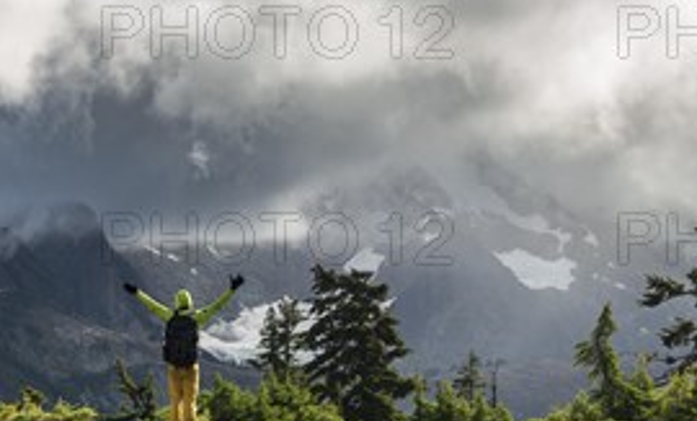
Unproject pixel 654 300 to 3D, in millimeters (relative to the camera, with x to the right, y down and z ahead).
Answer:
(16866, 5012, 54788)

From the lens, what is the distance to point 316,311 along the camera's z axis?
57.3m

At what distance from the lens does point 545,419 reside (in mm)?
30119

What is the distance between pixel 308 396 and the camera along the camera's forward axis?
42935 millimetres

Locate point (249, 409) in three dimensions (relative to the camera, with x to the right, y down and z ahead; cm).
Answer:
(-376, 755, 3756)

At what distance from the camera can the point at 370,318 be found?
55941mm

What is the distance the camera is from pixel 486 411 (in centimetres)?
3698

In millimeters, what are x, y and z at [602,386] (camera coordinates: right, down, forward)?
(8602, 5951, 33475)

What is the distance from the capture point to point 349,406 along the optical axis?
2148 inches

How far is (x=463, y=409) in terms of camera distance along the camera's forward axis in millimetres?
37175

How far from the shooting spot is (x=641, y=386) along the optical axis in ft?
104

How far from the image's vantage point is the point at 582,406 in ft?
96.6
